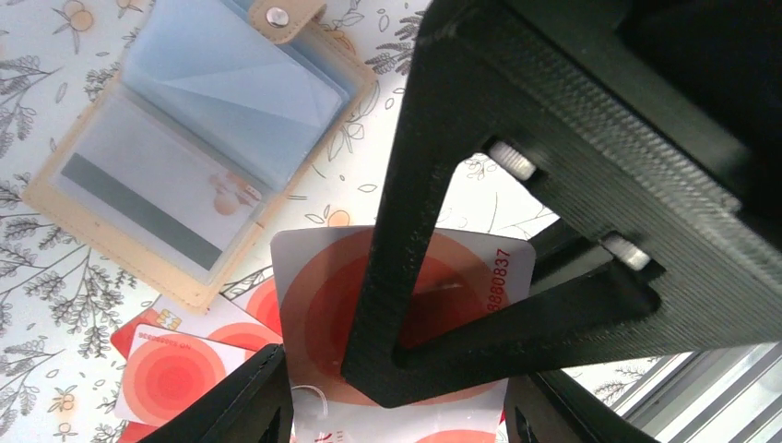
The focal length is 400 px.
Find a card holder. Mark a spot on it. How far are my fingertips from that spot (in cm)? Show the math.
Where the fingertips would meet: pixel (400, 364), depth ≈ 9.5 cm
Card holder: pixel (167, 177), depth ≈ 20.1 cm
Ahead = object depth - fingertip depth = 20.1 - 9.5 = 10.6 cm
Right of the fingertips ≈ -11.6 cm
Down from the fingertips ≈ -5.6 cm
Straight-line distance = √(ahead² + right² + down²) = √(10.6² + (-11.6)² + (-5.6)²) = 16.7 cm
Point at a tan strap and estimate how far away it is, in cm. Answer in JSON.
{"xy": [280, 36], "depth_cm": 17.8}
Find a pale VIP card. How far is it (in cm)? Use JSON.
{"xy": [180, 364], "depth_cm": 21.4}
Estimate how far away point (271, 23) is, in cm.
17.8
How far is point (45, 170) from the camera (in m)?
0.20
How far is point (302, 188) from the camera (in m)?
0.22
